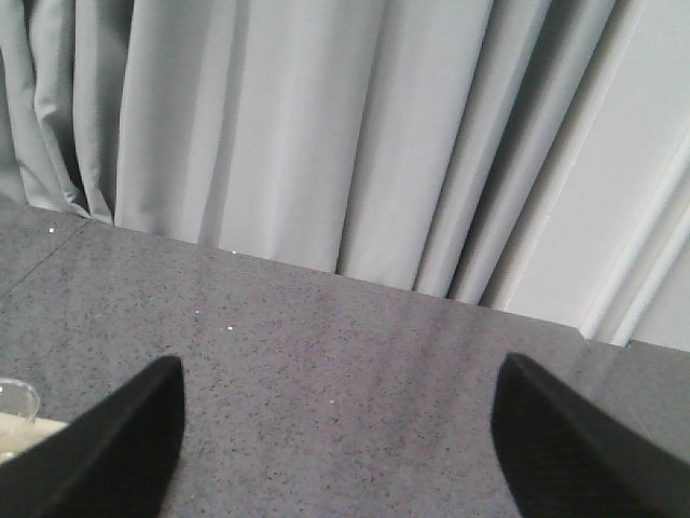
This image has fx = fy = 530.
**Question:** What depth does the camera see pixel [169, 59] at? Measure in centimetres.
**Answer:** The camera is 60.3 centimeters from pixel [169, 59].

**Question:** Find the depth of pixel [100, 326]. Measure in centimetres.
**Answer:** Roughly 51.3 centimeters.

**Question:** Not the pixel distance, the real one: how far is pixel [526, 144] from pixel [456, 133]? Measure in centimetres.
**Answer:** The distance is about 8.9 centimeters.

